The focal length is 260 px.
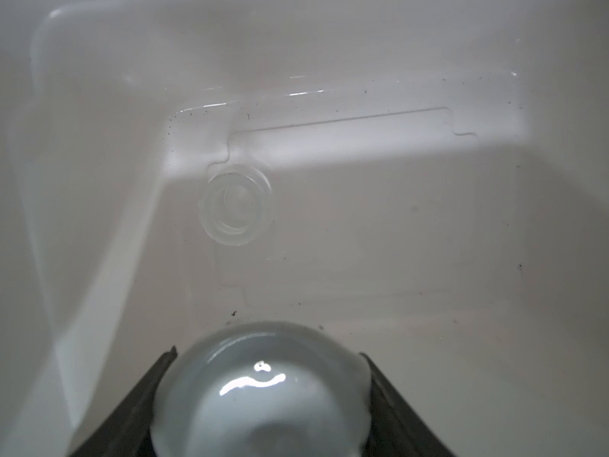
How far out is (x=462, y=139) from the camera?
21.8 cm

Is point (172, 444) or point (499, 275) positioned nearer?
point (172, 444)

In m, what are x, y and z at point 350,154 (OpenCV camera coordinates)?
(0.034, -0.055, 0.209)

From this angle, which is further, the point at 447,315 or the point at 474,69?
the point at 447,315

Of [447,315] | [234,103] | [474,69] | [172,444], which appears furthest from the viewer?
[447,315]

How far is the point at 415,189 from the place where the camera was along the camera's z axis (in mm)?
220

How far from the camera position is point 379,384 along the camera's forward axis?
8.0 centimetres

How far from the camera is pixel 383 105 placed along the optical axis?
20.5 cm

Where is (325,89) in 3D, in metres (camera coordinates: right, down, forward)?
(0.014, -0.098, 0.196)

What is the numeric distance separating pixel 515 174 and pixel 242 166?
21.8 centimetres

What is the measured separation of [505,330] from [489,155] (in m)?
0.134

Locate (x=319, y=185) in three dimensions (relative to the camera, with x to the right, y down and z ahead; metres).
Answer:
(0.010, -0.033, 0.209)

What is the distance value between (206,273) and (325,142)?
0.459 ft

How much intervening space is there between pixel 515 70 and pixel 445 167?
8.1 cm

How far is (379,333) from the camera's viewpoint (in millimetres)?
240

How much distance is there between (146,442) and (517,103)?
0.294 metres

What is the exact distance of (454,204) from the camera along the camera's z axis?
0.227 m

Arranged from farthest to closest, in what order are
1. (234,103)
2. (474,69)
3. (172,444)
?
(474,69) → (234,103) → (172,444)

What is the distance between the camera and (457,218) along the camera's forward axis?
229mm

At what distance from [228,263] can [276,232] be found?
48 mm

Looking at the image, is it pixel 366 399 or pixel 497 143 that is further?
pixel 497 143

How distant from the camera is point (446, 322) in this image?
24.5cm

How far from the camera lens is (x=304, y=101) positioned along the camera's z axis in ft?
0.644
